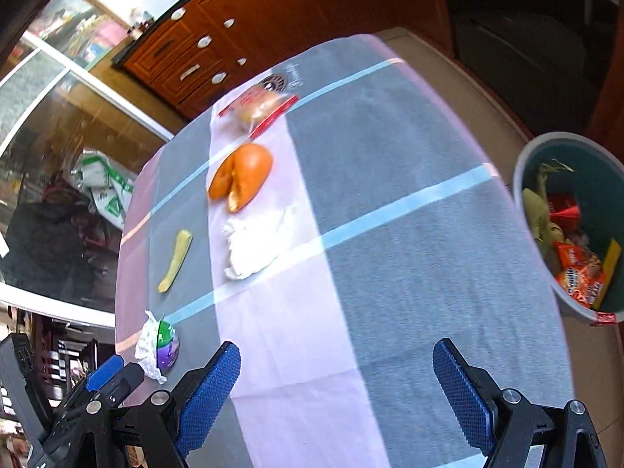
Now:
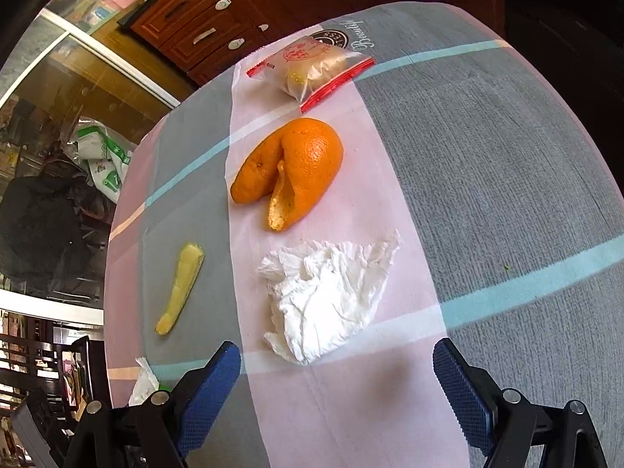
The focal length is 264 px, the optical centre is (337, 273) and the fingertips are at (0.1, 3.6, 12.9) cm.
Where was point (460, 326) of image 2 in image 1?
[332, 247]
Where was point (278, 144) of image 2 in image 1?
[231, 161]
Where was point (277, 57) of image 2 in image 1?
[236, 102]
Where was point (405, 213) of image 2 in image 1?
[303, 190]
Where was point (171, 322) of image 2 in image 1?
[169, 283]
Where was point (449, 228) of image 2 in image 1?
[327, 193]
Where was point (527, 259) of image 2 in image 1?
[379, 200]
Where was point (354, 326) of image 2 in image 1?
[271, 255]
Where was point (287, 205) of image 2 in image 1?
[238, 196]
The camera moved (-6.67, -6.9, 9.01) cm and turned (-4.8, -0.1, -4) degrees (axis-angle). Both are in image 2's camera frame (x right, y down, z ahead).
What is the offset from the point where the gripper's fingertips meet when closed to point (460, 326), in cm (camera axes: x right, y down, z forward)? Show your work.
In image 1: (332, 247)
Lens distortion: too large to triangulate
Depth by eye ~ 12.7 cm
Right of the camera ~ 6.5 cm
Down from the camera ~ 2.8 cm
From the fingertips = (right, down, depth) - fingertips = (6.5, 2.8, 12.7) - (0.1, 3.6, 12.9) = (6.4, -0.8, -0.2) cm
Between the fingers? no
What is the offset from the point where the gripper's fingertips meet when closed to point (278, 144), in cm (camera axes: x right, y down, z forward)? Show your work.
In image 1: (231, 161)
Lens distortion: too large to triangulate
Depth by eye ~ 15.2 cm
Right of the camera ~ -3.8 cm
Down from the camera ~ -8.3 cm
From the fingertips = (right, down, depth) - fingertips = (-3.8, -8.3, 15.2) - (0.1, 3.6, 12.9) = (-3.9, -11.9, 2.3) cm
Between the fingers? no
